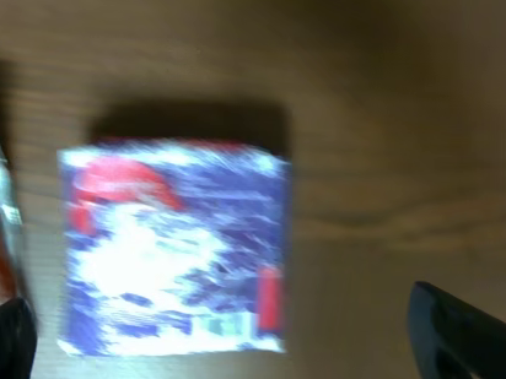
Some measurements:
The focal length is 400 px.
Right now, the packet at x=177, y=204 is 121 mm from the gripper tips.
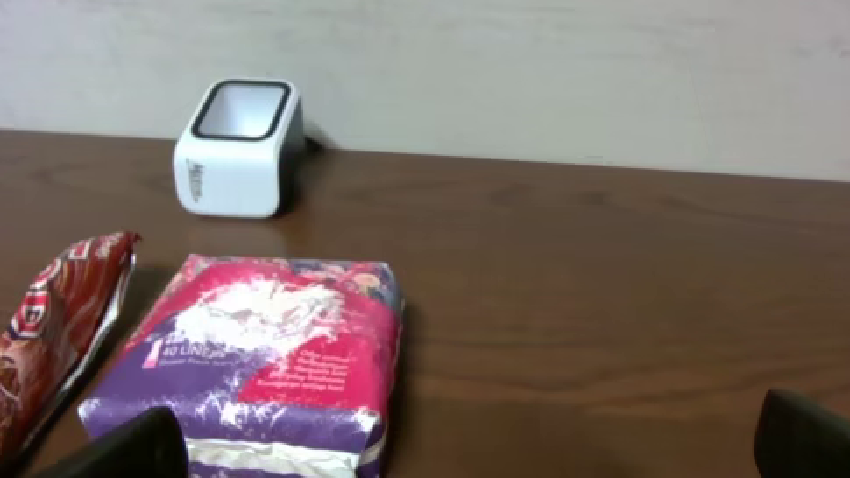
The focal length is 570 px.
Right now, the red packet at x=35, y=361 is 280 mm from the gripper tips.
